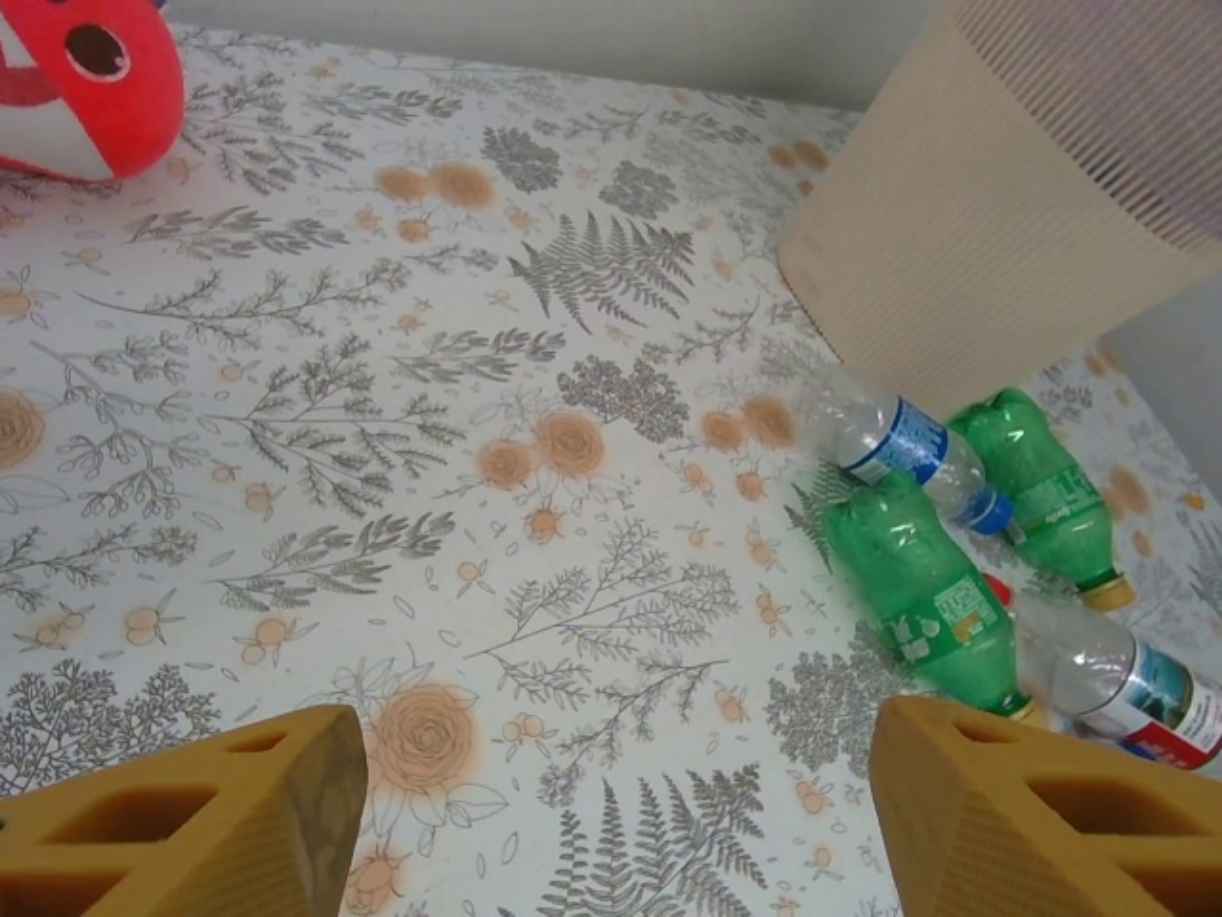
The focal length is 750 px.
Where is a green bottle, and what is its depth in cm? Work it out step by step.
Position in the image: (1062, 516)
Endpoints: (1014, 524), (1091, 482)
Apparent size = sqrt((1091 - 1014)^2 + (524 - 482)^2) = 88 px
Physical size ≈ 5.6 cm
Depth = focal length * physical size / apparent size = 750 * 5.6 / 88 = 47.7 cm
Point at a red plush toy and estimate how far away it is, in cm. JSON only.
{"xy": [90, 71], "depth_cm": 32.4}
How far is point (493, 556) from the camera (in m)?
0.370
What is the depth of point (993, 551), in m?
0.522
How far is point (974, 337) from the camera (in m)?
0.476
